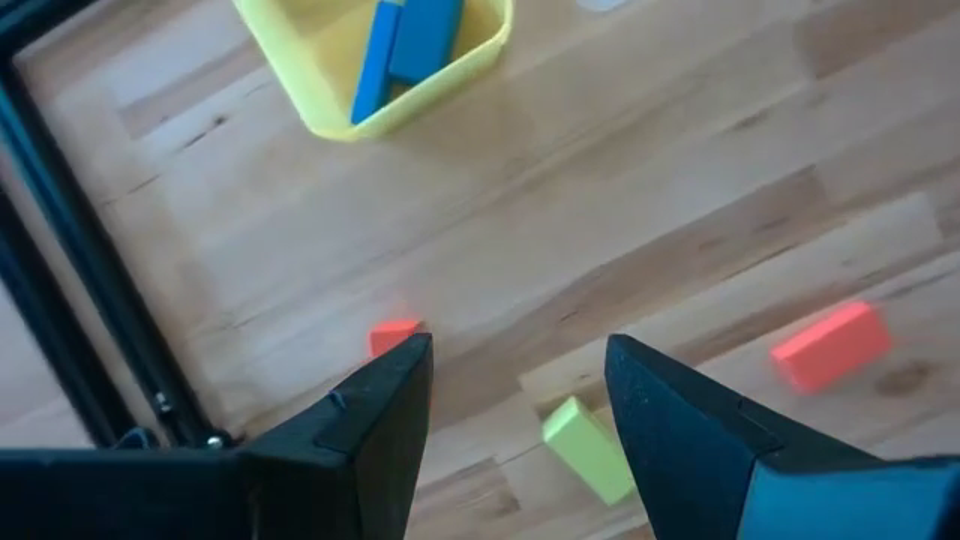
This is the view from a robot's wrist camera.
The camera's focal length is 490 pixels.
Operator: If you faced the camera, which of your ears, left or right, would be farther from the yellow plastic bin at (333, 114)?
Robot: left
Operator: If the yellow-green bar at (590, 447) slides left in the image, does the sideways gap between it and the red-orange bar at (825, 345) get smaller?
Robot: no
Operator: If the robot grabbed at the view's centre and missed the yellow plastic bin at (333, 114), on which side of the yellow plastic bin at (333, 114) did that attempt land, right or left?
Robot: right
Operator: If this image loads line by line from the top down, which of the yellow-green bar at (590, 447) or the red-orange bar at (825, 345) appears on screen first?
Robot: the red-orange bar
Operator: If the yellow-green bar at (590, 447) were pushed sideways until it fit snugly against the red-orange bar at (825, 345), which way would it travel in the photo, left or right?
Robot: right
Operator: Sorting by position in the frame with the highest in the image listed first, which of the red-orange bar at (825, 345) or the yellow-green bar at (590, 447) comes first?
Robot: the red-orange bar
